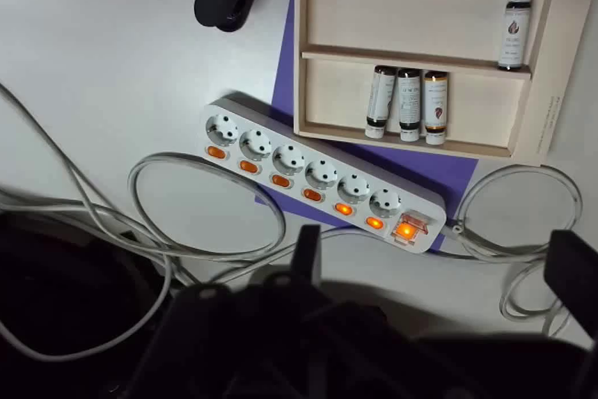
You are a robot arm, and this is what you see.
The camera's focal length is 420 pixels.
Query: Along the camera's axes, how far is it from the small bottle located at [384, 73] to the white power strip located at [295, 164] in each of left/right, up/down and forward/back?
Result: left: 10.4 cm, down: 9.5 cm and forward: 5.6 cm
Query: Is the white power strip too wide for the fingers, given they open to 9.8 cm?
Result: nope
